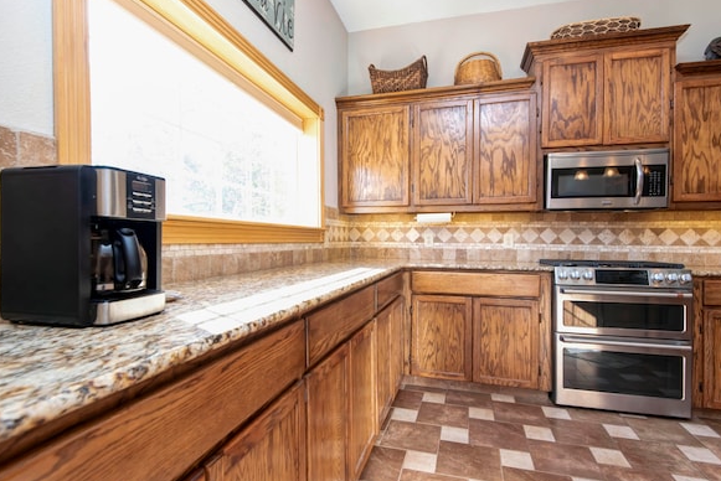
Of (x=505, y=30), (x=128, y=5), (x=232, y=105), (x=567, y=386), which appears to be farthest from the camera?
(x=505, y=30)

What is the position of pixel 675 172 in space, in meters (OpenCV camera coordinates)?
(2.11, -0.45, 2.42)

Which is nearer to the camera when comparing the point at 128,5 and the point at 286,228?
the point at 128,5

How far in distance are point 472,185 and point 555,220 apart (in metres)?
0.77

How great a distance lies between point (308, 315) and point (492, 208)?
2.11m

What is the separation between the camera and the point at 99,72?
48.1 inches

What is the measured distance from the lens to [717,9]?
2669mm

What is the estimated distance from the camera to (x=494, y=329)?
249 centimetres

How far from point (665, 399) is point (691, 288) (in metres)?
0.69

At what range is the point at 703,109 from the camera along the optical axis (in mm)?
2382

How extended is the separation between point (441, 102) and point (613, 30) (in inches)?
47.2

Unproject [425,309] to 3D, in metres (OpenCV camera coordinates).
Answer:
(0.47, 0.50, 2.62)

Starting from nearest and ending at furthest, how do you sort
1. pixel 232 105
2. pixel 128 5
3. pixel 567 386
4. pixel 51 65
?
pixel 51 65 < pixel 128 5 < pixel 232 105 < pixel 567 386

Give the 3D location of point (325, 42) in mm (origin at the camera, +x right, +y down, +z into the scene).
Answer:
(-267, -1526, 2812)

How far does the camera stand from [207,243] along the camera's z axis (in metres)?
1.52

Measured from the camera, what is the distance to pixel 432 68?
125 inches

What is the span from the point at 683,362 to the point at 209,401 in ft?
8.90

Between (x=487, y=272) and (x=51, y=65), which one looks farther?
(x=487, y=272)

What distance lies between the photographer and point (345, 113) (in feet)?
9.95

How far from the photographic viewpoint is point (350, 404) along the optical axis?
1.40 meters

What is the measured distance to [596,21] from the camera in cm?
248

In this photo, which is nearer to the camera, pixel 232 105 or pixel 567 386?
pixel 232 105

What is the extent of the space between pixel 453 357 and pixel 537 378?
56 centimetres
